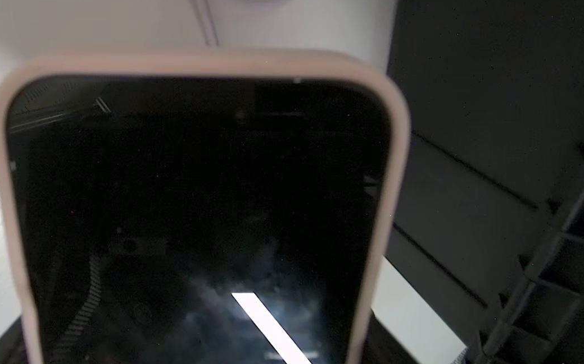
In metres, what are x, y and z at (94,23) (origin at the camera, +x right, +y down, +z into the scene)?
(-0.068, -0.051, 0.113)

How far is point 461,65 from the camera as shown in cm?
18.4

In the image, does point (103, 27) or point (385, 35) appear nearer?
point (103, 27)

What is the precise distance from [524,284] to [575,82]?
0.267 ft

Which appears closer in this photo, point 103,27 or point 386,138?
point 386,138

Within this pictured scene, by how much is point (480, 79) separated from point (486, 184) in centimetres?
4.5

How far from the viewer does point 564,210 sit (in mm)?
167

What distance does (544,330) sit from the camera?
0.21 meters

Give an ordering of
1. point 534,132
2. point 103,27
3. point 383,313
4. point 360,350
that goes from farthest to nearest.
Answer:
point 383,313, point 534,132, point 103,27, point 360,350

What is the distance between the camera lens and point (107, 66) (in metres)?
0.06

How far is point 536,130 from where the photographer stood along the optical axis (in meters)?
0.17

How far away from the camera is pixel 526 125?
17.1 cm

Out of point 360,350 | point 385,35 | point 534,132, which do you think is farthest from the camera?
point 385,35

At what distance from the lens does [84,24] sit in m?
0.11

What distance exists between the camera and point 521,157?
17.9 cm

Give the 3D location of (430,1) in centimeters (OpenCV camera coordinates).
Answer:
(6.1, -7.9, 18.5)

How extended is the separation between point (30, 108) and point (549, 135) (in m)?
0.17

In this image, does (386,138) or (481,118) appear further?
(481,118)

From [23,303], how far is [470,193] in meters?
0.19

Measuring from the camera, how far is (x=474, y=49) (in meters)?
0.18

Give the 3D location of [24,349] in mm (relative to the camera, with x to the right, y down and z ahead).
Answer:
(-57, 34, 76)

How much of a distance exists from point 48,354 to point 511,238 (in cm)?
18.8

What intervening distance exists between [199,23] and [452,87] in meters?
0.12
